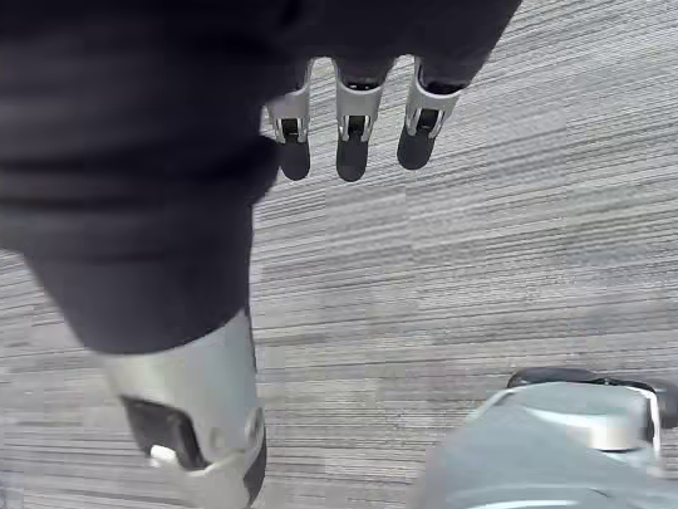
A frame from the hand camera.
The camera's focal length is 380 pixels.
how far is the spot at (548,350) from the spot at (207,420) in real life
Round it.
0.56 m
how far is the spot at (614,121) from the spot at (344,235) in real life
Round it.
0.42 m
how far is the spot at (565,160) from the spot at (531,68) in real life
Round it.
0.16 m
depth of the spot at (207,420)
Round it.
0.07 m
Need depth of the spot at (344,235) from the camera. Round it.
0.68 m
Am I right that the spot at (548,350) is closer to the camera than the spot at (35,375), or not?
yes
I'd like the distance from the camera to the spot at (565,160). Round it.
0.57 m
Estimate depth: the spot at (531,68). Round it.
0.61 m
